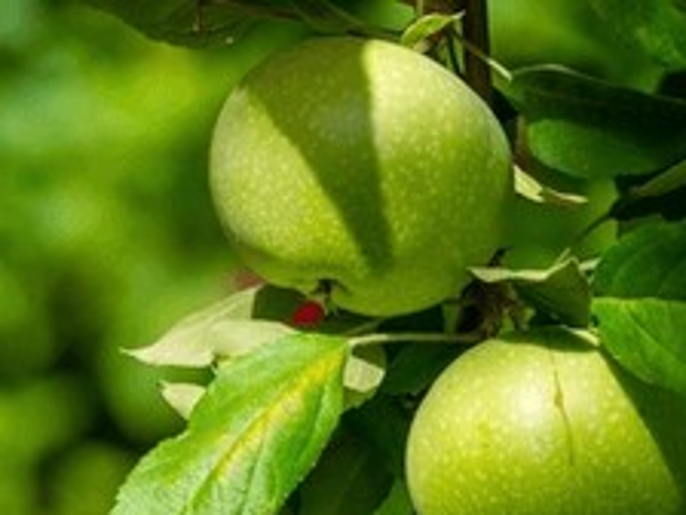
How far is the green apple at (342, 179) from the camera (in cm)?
121.6
